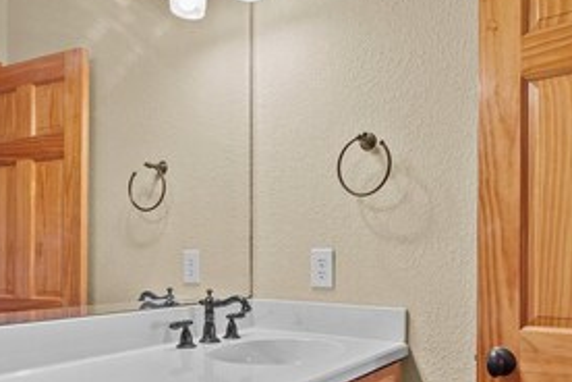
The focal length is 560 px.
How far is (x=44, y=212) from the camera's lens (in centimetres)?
128

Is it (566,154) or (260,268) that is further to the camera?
(260,268)

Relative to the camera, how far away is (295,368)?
3.89ft

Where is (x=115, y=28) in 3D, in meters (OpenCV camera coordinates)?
(-0.46, -0.43, 1.53)

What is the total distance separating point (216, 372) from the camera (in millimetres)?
1166

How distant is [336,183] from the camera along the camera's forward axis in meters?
1.71

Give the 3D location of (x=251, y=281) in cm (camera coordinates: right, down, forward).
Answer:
(-12, 31, 185)

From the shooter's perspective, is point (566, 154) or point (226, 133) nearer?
point (566, 154)

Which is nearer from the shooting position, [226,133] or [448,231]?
[448,231]

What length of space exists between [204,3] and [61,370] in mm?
1216

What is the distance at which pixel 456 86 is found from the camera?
1.54 m

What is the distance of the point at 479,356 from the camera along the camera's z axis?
1367 millimetres

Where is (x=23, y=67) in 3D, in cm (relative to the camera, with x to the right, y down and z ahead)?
(-58, -27, 124)

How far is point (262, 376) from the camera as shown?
1.11m

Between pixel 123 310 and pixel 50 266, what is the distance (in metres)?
0.25

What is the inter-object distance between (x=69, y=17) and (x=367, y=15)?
0.83 meters

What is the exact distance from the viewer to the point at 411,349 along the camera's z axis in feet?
5.03

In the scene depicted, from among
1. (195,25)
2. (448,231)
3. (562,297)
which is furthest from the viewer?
(195,25)

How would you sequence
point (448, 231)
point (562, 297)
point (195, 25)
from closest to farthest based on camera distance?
point (562, 297), point (448, 231), point (195, 25)

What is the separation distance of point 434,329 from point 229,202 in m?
0.74

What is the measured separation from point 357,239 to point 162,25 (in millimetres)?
861

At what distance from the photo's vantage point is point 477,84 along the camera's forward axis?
1.48 m

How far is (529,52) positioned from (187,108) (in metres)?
0.96
